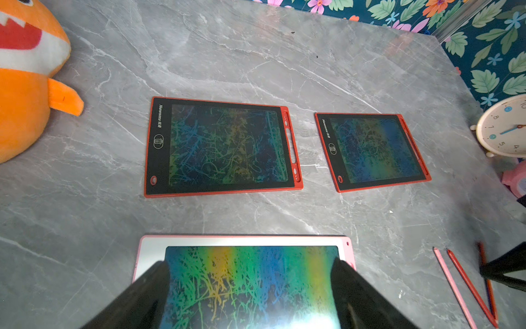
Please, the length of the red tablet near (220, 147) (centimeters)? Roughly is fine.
22

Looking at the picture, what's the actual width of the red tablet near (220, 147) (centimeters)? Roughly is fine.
14

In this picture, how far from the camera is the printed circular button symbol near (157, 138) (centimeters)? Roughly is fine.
26

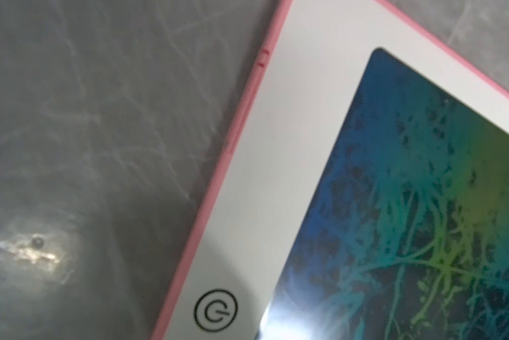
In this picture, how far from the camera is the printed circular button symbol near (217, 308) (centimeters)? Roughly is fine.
10

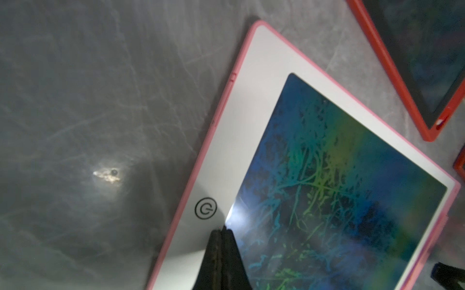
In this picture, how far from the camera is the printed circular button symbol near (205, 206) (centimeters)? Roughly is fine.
9

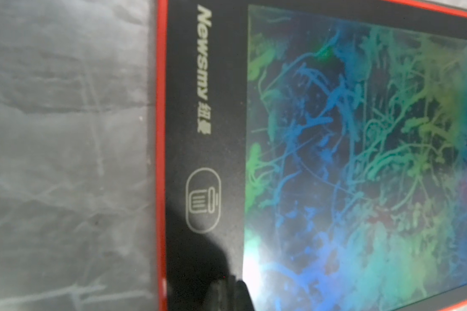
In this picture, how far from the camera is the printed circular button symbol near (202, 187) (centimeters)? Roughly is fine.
9

